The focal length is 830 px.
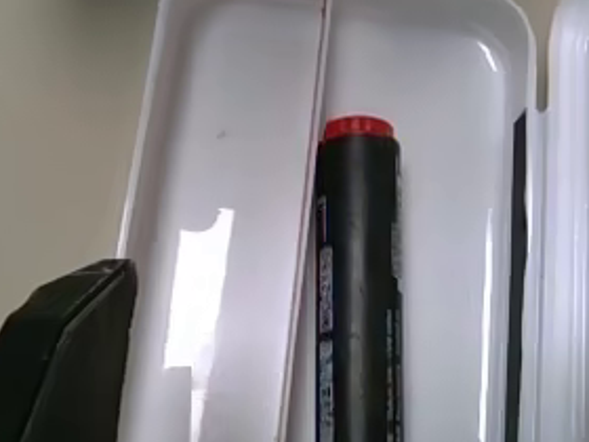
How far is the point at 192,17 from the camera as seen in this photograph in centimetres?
19.8

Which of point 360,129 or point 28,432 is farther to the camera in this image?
point 360,129

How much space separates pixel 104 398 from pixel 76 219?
0.083m

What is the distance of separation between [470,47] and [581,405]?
0.087 m

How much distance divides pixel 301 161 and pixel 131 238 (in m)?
0.042

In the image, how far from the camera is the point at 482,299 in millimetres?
180

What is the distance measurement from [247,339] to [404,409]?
0.118ft

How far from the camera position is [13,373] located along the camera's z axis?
9.0cm

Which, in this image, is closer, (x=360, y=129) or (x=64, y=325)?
(x=64, y=325)

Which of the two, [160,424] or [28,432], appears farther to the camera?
[160,424]

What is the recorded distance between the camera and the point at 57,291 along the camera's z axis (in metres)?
0.107

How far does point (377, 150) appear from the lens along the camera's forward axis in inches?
6.96

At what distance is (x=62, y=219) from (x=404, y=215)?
0.075 meters

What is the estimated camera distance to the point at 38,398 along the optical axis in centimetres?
8.6

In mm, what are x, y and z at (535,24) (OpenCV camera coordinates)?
(60, -49, 205)

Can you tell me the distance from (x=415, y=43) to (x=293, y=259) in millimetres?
61

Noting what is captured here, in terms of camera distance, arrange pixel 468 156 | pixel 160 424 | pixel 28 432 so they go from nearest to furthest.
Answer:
pixel 28 432
pixel 160 424
pixel 468 156

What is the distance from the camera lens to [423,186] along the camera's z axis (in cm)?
18.7

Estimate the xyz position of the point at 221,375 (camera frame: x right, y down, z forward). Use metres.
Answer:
(-0.015, 0.032, 0.173)

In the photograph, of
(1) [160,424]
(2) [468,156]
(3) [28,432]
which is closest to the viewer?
(3) [28,432]

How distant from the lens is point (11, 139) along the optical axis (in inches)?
7.37

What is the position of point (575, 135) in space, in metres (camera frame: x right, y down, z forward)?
(0.061, -0.019, 0.180)

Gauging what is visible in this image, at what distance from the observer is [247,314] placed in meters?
0.177
